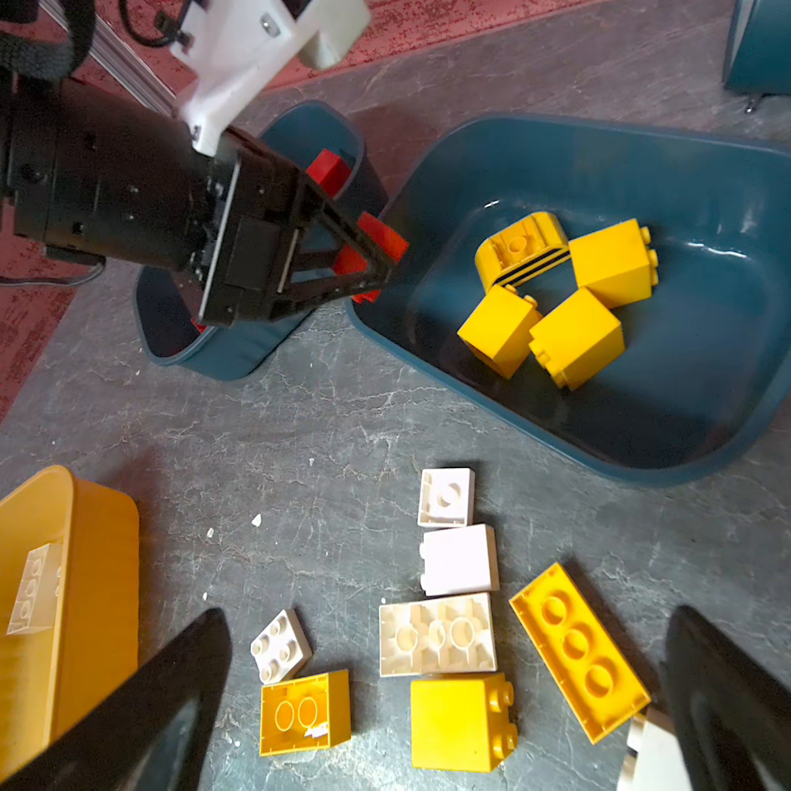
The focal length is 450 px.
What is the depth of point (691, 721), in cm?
8.2
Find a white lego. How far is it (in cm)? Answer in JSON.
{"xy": [436, 635], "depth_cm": 22.9}
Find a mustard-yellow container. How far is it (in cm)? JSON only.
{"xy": [5, 690], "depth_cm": 36.8}
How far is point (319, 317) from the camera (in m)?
0.391
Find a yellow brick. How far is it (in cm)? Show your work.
Position in the image: (576, 339)
Edge pixels: (544, 367), (610, 313)
Apparent span = sqrt((610 - 544)^2 + (367 - 313)^2) = 85 px
True span: about 4.4 cm
Distance = focal length * true span / apparent span = 450 * 4.4 / 85 = 23.3 cm
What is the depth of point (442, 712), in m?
0.205
